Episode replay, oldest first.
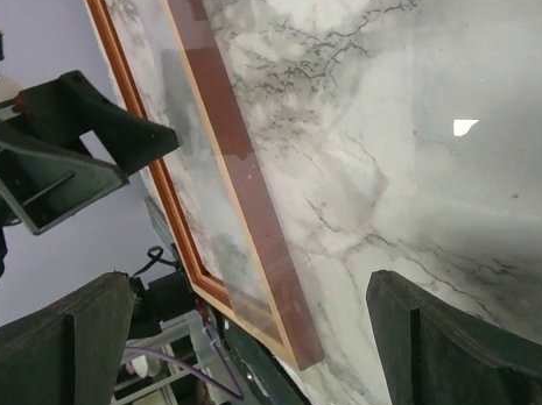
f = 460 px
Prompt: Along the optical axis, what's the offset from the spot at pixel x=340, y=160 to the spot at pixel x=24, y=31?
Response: Around 534 mm

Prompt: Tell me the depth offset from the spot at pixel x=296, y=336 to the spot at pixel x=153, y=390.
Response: Around 2595 mm

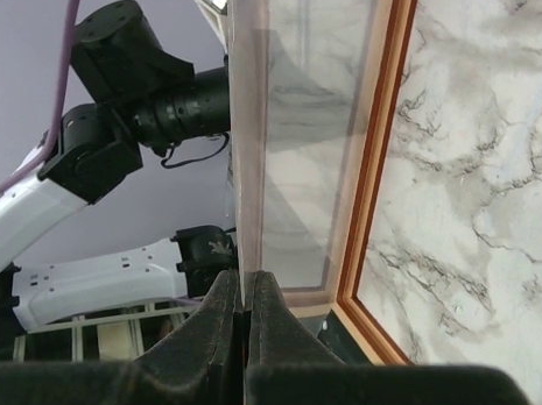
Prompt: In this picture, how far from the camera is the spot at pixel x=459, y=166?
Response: Around 324 mm

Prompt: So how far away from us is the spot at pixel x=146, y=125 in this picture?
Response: Around 405 mm

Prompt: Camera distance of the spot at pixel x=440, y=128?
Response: Around 338 mm

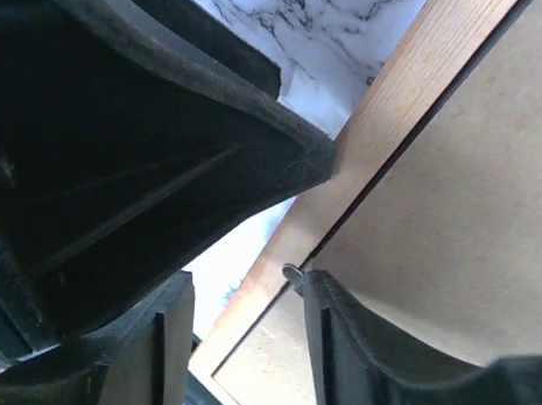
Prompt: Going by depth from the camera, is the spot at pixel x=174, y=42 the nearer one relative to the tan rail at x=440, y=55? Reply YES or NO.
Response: YES

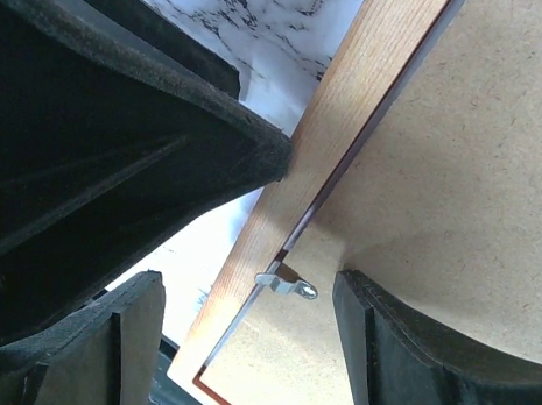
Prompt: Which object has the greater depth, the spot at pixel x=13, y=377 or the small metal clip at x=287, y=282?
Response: The small metal clip at x=287, y=282

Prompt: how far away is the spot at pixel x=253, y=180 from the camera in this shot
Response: Around 119 mm

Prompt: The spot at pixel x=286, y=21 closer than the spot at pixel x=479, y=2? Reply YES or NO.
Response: NO

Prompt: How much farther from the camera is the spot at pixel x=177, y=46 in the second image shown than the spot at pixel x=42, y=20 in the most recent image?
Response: 668 mm

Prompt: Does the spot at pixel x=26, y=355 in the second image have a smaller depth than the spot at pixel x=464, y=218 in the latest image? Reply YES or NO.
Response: NO

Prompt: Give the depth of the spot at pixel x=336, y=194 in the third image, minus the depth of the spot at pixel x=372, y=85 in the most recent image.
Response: 32 mm

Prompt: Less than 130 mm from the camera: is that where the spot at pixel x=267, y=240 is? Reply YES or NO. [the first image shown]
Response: NO

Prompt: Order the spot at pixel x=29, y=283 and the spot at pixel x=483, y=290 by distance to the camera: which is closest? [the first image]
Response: The spot at pixel x=483, y=290

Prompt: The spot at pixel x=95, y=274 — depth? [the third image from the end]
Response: Around 535 mm

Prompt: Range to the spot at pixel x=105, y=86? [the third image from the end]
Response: Around 380 mm

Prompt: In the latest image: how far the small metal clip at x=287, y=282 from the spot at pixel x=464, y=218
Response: Around 65 mm

